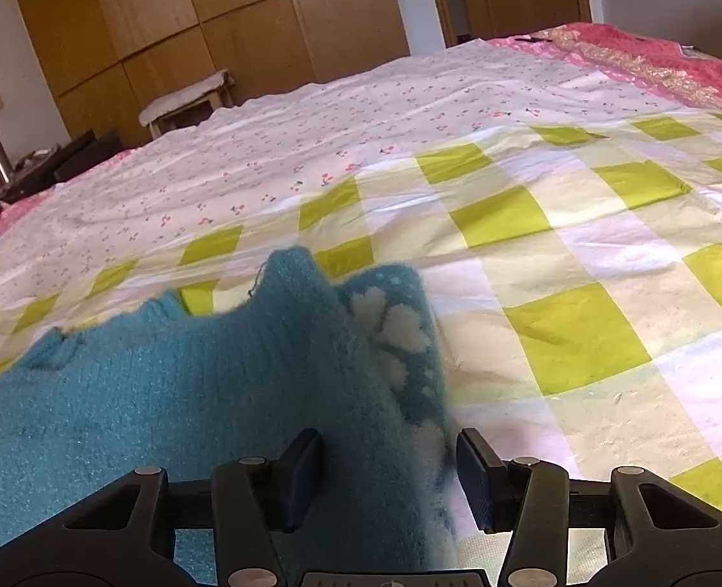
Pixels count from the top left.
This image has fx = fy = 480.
Query: Which of point <611, 5> or point <232, 406> is the shorter distance from the camera?
Result: Between point <611, 5> and point <232, 406>, the one closer to the camera is point <232, 406>.
Query: Please determine whether point <662, 532> is closer to the camera than point <150, 410>.
Result: yes
Query: Please determine whether point <290, 420> is closer to the camera than point <47, 460>.
Result: yes
Query: Kindly provide the distance between point <232, 406> and point <290, 420>. (in centimetres) Round it.
Result: distance from point <232, 406> to point <290, 420> is roughly 3 centimetres
Query: Looking at this photo, what's the depth of point <718, 421>? (in centimetres) Round it.
Result: Point <718, 421> sits 15 centimetres from the camera.
Query: Not the pixel distance, the real one: how far is point <718, 421> from point <150, 410>? (in centimetres) Round it.
Result: The distance from point <718, 421> to point <150, 410> is 24 centimetres.
